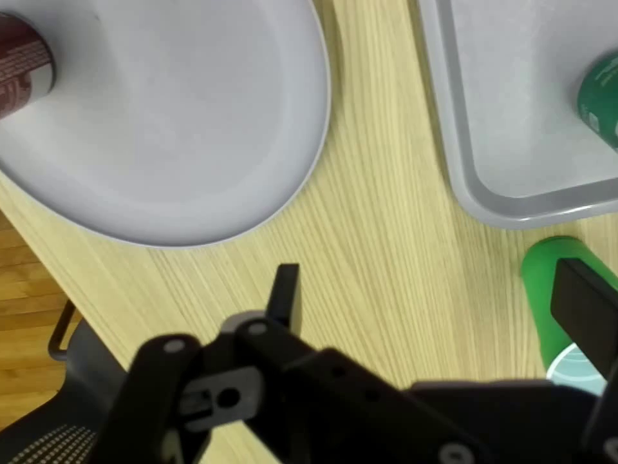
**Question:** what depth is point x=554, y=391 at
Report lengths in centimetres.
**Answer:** 8.9 cm

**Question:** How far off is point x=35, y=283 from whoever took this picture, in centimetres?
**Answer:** 144.4 cm

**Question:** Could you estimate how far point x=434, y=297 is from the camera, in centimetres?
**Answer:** 41.8 cm

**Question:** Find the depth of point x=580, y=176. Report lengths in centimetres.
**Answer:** 34.0 cm

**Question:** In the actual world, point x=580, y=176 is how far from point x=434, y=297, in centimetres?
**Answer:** 15.7 cm

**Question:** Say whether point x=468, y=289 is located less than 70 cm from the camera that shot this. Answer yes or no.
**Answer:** yes

